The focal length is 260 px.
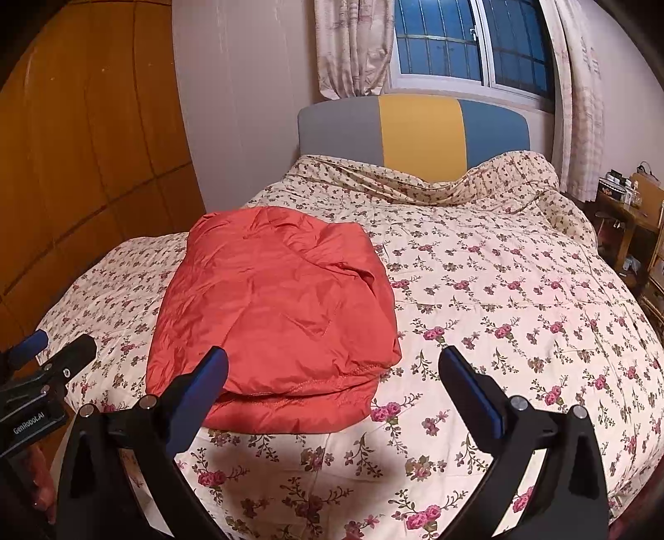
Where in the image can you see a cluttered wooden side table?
[631, 208]

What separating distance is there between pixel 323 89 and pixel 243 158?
0.705m

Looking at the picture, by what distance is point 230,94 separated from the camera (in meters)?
1.209

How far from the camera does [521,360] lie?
0.791 feet

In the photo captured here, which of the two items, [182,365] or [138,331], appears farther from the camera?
[138,331]

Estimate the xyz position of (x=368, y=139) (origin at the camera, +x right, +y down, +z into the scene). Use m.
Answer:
(0.163, -0.609, 0.990)

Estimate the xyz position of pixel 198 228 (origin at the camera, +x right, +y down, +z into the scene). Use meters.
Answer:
(-0.223, -0.084, 0.382)

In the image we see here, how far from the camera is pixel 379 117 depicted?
3.107 feet

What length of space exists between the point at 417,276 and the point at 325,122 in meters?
0.939

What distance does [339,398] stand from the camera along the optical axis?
0.217 metres

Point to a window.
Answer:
(473, 42)

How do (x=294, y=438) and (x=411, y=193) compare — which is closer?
(x=294, y=438)

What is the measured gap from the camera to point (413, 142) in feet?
3.115

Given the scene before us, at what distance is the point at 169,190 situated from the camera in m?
1.364

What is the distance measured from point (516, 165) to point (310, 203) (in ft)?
3.102

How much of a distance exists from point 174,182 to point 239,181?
1.526 ft

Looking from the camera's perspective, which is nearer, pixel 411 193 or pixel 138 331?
pixel 138 331

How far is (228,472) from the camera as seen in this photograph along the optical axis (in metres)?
0.177

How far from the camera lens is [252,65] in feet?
3.529
